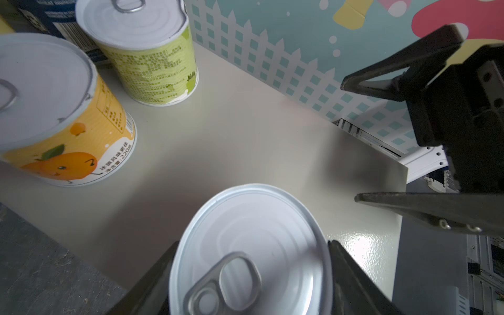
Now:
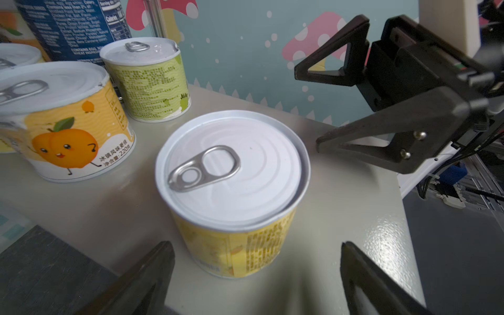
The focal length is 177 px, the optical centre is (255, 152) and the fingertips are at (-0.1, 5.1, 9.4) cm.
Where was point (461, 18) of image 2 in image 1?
out of view
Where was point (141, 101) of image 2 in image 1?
[139, 86]
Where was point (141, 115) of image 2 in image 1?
[140, 97]
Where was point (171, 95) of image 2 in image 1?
[176, 80]
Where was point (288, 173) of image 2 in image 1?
[309, 298]
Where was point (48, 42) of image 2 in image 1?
out of view
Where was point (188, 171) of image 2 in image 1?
[204, 296]
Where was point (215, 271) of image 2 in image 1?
out of view
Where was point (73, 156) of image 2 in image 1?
[71, 172]
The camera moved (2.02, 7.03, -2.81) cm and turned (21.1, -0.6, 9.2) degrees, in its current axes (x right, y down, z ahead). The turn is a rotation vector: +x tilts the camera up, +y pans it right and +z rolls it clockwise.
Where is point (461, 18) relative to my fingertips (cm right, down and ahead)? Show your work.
Same point in image 1: out of view, so can't triangulate
Depth by eye ≈ 10.8 cm
Right of the camera ≈ 12.7 cm
Down from the camera ≈ -7.7 cm
From the fingertips = (right, down, depth) - fingertips = (12.7, -7.7, 10.8) - (-0.1, 5.1, 9.4) = (12.8, -12.8, 1.4) cm
Between the fingers? no
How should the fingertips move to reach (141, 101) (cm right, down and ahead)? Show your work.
Same point in image 1: (139, 86)
Lens distortion: small
Corrected for the turn = (139, 86) rotated by (-21.1, 0.6, -9.2) degrees = (143, 172)
Disparity in y = 172 - 101 = 71 px
Pixels from centre = 172 - 152 = 20 px
Depth = (focal length · move down - pixels from centre · move ahead) / disparity = (177 · 7.03 - 20 · (-2.81)) / 71 = (1244.31 - (-56.2)) / 71 = 1300.51 / 71 = 18.3 cm
Right of the camera ≈ -11.9 cm
Down from the camera ≈ -4.9 cm
From the fingertips = (right, down, depth) - fingertips = (-11.9, -4.9, 18.3) - (-0.1, 5.1, 9.4) = (-11.8, -10.0, 8.9) cm
Between the fingers? no
